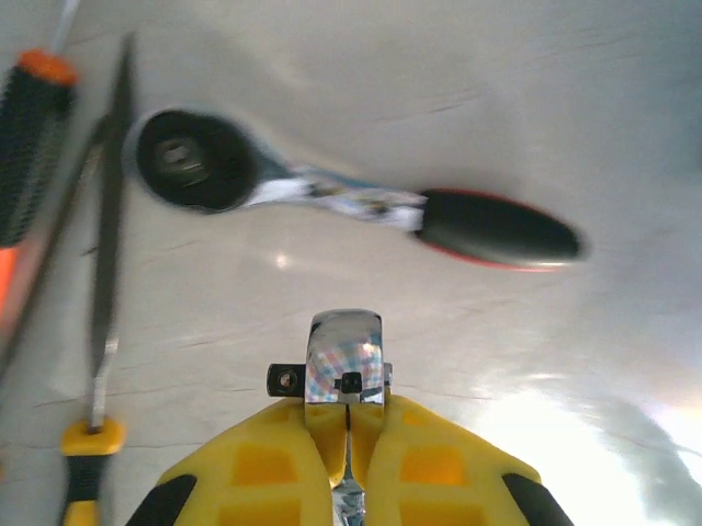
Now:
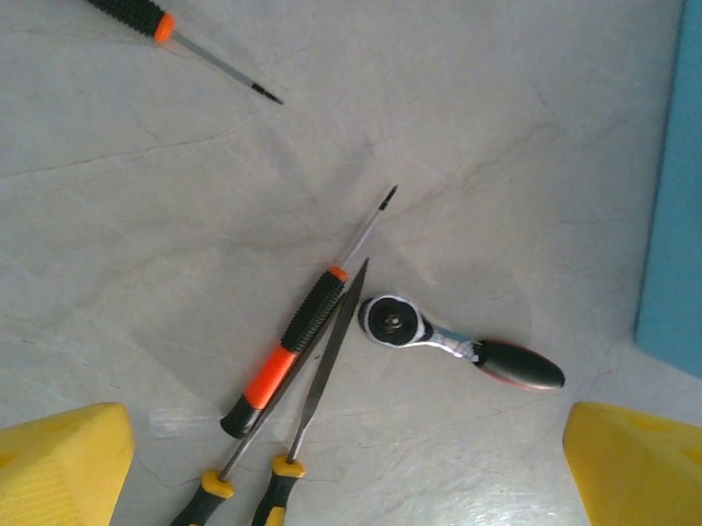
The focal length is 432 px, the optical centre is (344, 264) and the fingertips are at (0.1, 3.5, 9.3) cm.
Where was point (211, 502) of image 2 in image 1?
out of view
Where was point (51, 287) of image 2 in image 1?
out of view
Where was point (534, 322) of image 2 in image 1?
[528, 153]
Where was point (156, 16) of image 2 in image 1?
out of view
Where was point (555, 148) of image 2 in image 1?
out of view
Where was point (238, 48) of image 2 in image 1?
out of view
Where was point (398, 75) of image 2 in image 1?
out of view
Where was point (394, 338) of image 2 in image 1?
[202, 192]
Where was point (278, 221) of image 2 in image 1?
out of view
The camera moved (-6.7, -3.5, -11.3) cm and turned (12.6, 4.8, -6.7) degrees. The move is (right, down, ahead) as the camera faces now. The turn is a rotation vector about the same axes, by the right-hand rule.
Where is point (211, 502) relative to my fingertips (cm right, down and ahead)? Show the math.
Match in image 1: out of view, so can't triangulate
Estimated depth ≈ 21.0 cm
Right of the camera ≈ -6.6 cm
Down from the camera ≈ 11.7 cm
From the fingertips = (right, down, depth) - fingertips = (-6.6, 11.7, 21.0) - (0.1, 3.5, 9.3) = (-6.7, 8.2, 11.7) cm
If I closed now, would that point be between the fingertips? no
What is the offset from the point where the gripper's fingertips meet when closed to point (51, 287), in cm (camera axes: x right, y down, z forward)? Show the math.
Match in image 1: out of view, so can't triangulate
Estimated depth ≈ 17.6 cm
Right of the camera ≈ -12.1 cm
Down from the camera ≈ 1.0 cm
From the fingertips = (right, down, depth) - fingertips = (-12.1, 1.0, 17.6) - (0.1, 3.5, 9.3) = (-12.2, -2.5, 8.3) cm
If I closed now, would that point be between the fingertips? no
